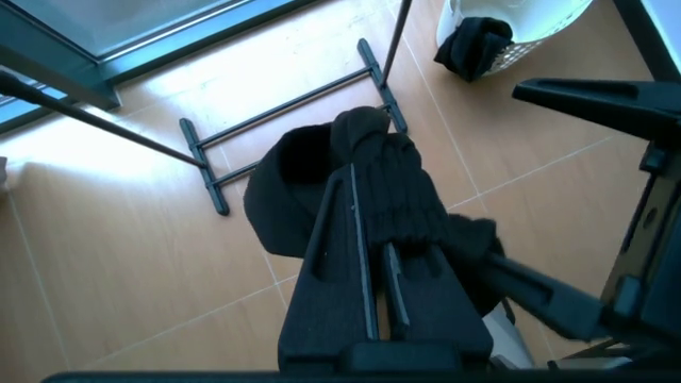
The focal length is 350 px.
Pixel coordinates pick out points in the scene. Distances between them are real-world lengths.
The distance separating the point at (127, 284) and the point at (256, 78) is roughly 0.92 meters.
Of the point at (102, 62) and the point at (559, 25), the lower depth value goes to the point at (559, 25).
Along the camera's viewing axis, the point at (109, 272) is 1.28 meters out.
